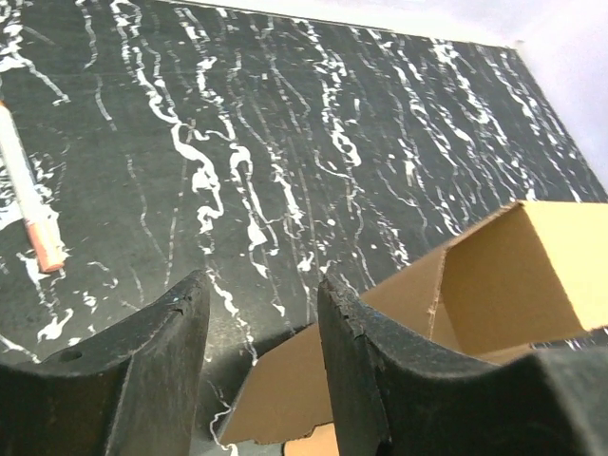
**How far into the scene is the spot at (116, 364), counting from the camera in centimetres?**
6.7

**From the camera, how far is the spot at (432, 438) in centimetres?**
5.6

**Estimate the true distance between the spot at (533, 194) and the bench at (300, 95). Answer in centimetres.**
37.3

